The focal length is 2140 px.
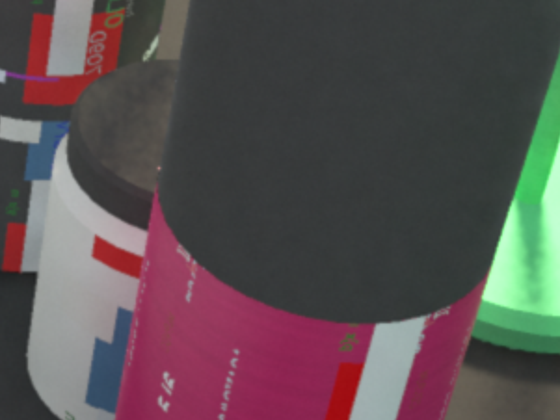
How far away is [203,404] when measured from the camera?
1.763 feet

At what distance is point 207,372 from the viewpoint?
53.1cm

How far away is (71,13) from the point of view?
2.156 ft

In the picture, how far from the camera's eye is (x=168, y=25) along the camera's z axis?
858mm

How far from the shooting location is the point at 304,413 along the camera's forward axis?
1.733 feet

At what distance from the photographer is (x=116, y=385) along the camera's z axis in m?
0.654

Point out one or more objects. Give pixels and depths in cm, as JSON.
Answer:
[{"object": "jar", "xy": [23, 13], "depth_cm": 65.5}]

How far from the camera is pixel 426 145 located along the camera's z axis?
0.476 metres
